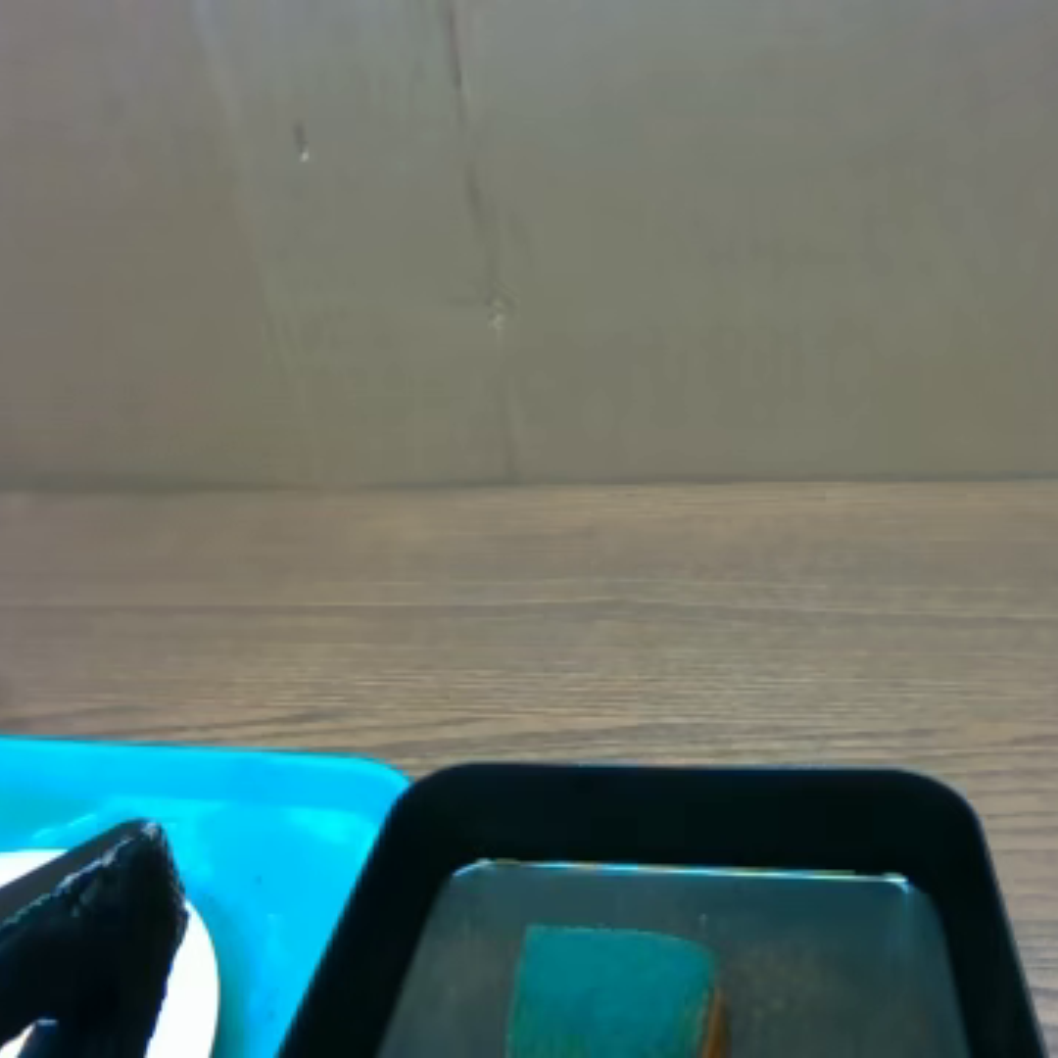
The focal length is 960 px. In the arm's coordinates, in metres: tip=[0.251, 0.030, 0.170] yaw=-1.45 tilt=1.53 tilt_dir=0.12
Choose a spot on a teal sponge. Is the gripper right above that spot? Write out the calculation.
Teal sponge: at (615, 988)
Going straight down, the gripper lands: below the picture
Gap right in the picture ≈ -0.014 m
Gap up in the picture ≈ 0.102 m
Picture right, in the arm's axes = (cos(yaw), sin(yaw)) = (cos(-1.45), sin(-1.45)) = (0.121, -0.993)
Picture up, in the arm's axes = (-sin(yaw), cos(yaw)) = (0.993, 0.121)
Move = gap right * picture right + gap up * picture up = -0.014 * (0.121, -0.993) + 0.102 * (0.993, 0.121) = (0.100, 0.026) m
Goal = tip + move = (0.251, 0.030) + (0.100, 0.026) = (0.351, 0.056) m
Distance to move = sqrt(0.100^2 + 0.026^2) = 0.103 m
Lined up (within 0.02 m)? 0.103 >= 0.02, so no
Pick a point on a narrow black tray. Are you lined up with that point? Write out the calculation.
Narrow black tray: at (697, 809)
Going straight down, the gripper lands: below the picture
Gap right in the picture ≈ 0.012 m
Gap up in the picture ≈ 0.174 m
Picture right, in the arm's axes = (cos(yaw), sin(yaw)) = (cos(-1.45), sin(-1.45)) = (0.121, -0.993)
Picture up, in the arm's axes = (-sin(yaw), cos(yaw)) = (0.993, 0.121)
Move = gap right * picture right + gap up * picture up = 0.012 * (0.121, -0.993) + 0.174 * (0.993, 0.121) = (0.174, 0.009) m
Goal = tip + move = (0.251, 0.030) + (0.174, 0.009) = (0.425, 0.039) m
Distance to move = sqrt(0.174^2 + 0.009^2) = 0.174 m
Lined up (within 0.02 m)? 0.174 >= 0.02, so no
